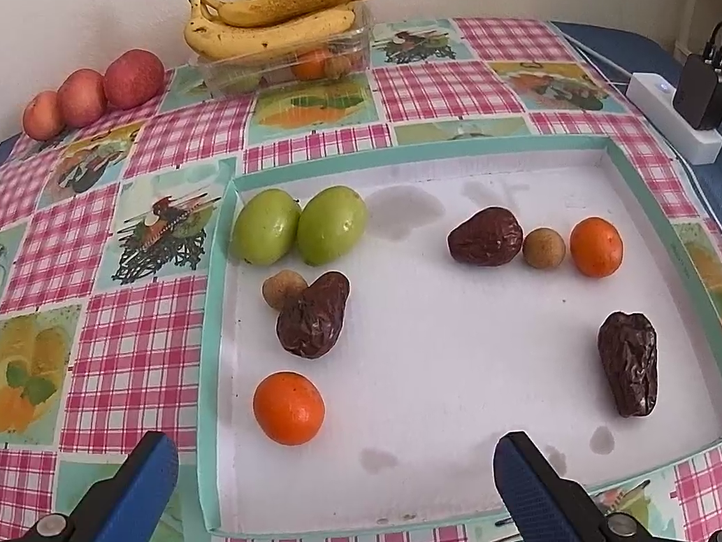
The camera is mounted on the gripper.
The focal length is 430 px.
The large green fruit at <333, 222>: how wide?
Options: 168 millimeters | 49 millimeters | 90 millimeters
49 millimeters
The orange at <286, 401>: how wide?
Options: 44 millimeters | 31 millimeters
31 millimeters
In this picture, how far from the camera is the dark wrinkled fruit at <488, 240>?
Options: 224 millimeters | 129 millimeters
224 millimeters
